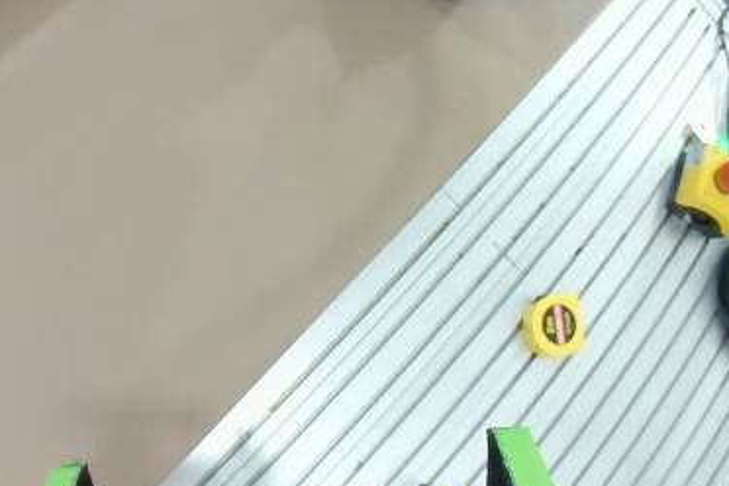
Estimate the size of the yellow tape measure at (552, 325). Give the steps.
True size ≈ 6.0 cm
Opposite edges: (549, 294), (556, 357)
Size in pixels = √((556 - 549)² + (357 - 294)²) = 63 px
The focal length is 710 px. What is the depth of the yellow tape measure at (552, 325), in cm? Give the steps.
Depth = focal length · true size / size in pixels = 710 · 6.0 / 63 = 67.6 cm
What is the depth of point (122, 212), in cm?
47.0
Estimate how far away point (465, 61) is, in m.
0.541
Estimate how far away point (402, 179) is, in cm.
51.3
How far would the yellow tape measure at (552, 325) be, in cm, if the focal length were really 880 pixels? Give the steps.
Depth = focal length · true size / size in pixels = 880 · 6.0 / 63 = 83.8 cm
